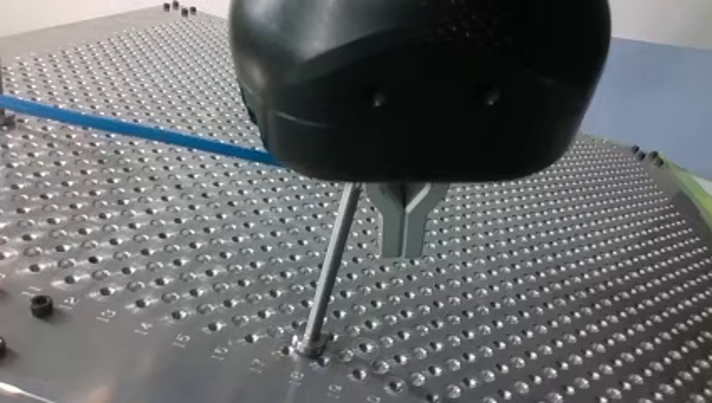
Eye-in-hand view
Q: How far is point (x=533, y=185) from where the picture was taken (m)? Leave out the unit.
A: 0.561
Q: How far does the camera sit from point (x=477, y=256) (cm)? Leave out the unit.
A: 40.4
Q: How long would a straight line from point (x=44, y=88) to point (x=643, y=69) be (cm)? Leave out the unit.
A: 113.2
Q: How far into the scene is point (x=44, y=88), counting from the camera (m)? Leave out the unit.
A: 0.459
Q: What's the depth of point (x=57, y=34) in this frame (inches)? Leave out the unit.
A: 22.8
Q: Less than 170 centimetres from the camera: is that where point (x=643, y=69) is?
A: Yes
